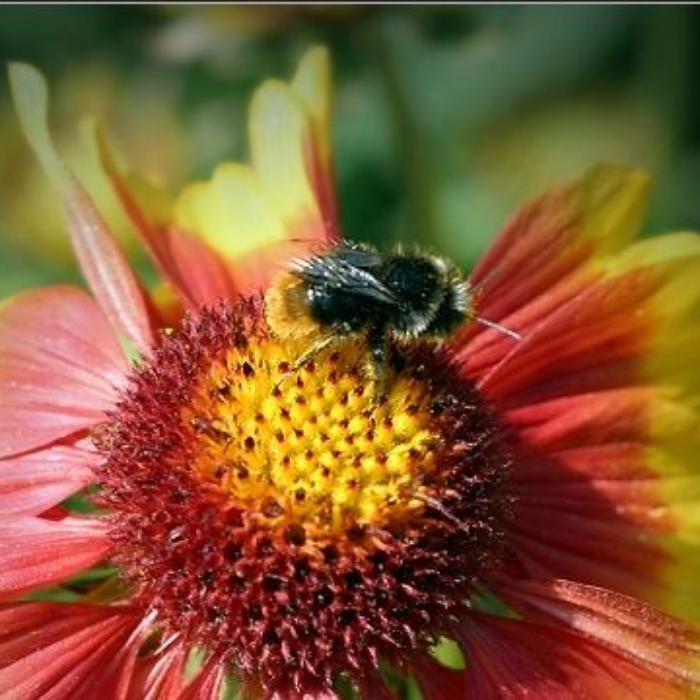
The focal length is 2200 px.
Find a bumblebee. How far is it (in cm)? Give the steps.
Pixel: (370, 296)
Edge pixels: (267, 296), (471, 296)
Apparent size = 471 − 267 = 204 px
Physical size ≈ 1.3 cm
Depth = focal length × physical size ÷ apparent size = 2200 × 1.3 ÷ 204 = 14.0 cm
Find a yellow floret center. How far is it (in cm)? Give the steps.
Pixel: (317, 436)
Edge pixels: (189, 403), (436, 471)
Apparent size = √((436 − 189)² + (471 − 403)²) = 256 px
Physical size ≈ 1.7 cm
Depth = focal length × physical size ÷ apparent size = 2200 × 1.7 ÷ 256 = 14.6 cm
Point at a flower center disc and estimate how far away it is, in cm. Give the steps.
Pixel: (300, 496)
Edge pixels: (98, 434), (498, 555)
Apparent size = √((498 − 98)² + (555 − 434)²) = 418 px
Physical size ≈ 2.8 cm
Depth = focal length × physical size ÷ apparent size = 2200 × 2.8 ÷ 418 = 14.7 cm
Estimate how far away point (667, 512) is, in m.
0.159
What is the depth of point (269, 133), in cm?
16.4
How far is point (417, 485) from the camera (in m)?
0.144
